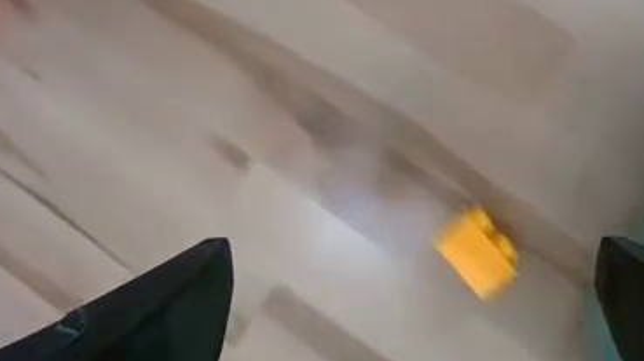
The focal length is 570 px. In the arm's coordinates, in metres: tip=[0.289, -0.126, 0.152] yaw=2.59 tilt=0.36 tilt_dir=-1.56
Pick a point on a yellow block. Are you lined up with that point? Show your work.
Yellow block: pixel (479, 252)
Going straight down, the gripper lands at: (465, 191)
Offset right in the image: about 0.008 m
Offset up in the image: about -0.022 m
Image right, in the arm's axes = (cos(yaw), sin(yaw)) = (cos(2.59), sin(2.59)) = (-0.852, 0.524)
Image up, in the arm's axes = (-sin(yaw), cos(yaw)) = (-0.524, -0.852)
Move = offset right * image right + offset up * image up = 0.008 * (-0.852, 0.524) + (-0.022) * (-0.524, -0.852) = (0.005, 0.023) m
Target = tip + move = (0.289, -0.126) + (0.005, 0.023) = (0.294, -0.103) m
Length of the move = sqrt(0.005^2 + 0.023^2) = 0.024 m
Lined up (within 0.02 m)? 0.024 >= 0.02, so no
